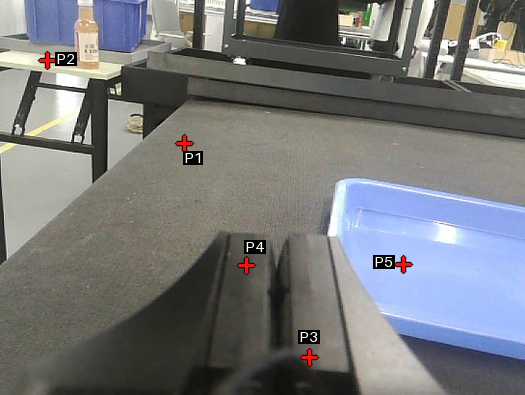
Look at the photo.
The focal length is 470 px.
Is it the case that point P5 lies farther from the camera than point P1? No
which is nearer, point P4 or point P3 Point P3 is in front.
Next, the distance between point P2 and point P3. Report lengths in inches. Somewhere around 59 in.
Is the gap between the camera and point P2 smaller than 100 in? Yes
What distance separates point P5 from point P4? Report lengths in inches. 15 in
